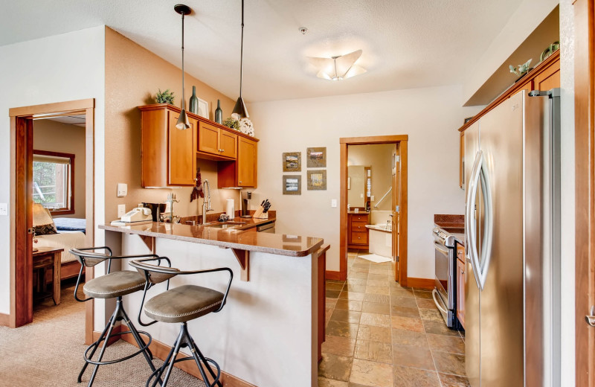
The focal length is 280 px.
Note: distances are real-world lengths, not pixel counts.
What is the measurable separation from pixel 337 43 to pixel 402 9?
2.17 ft

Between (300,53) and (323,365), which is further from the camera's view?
(300,53)

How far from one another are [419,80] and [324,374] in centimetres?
351

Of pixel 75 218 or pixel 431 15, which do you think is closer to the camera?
pixel 431 15

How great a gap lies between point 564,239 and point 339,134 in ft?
10.7

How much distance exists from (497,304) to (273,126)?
12.4ft

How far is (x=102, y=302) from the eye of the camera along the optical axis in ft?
7.82

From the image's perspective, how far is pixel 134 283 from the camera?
6.21 ft

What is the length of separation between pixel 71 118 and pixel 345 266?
555cm

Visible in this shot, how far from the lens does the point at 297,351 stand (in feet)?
5.24

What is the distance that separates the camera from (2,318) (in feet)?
8.98

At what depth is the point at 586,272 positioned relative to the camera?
1.03m

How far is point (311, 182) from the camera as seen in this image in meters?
4.34

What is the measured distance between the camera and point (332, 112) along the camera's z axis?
4.23 meters

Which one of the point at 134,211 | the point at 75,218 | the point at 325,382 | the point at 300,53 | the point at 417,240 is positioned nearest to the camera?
the point at 325,382

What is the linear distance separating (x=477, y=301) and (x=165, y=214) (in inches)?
111

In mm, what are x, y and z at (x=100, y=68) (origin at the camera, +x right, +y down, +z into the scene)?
(-1688, -1065, 2371)

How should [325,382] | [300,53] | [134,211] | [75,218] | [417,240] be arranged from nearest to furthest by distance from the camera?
1. [325,382]
2. [134,211]
3. [300,53]
4. [417,240]
5. [75,218]

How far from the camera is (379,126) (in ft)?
13.3

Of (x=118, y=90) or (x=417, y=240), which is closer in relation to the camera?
(x=118, y=90)

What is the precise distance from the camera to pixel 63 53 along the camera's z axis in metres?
2.52

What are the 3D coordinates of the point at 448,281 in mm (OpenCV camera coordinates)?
(1475, 859, 2703)

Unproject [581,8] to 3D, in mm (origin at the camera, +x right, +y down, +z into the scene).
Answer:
(1092, -709, 1064)
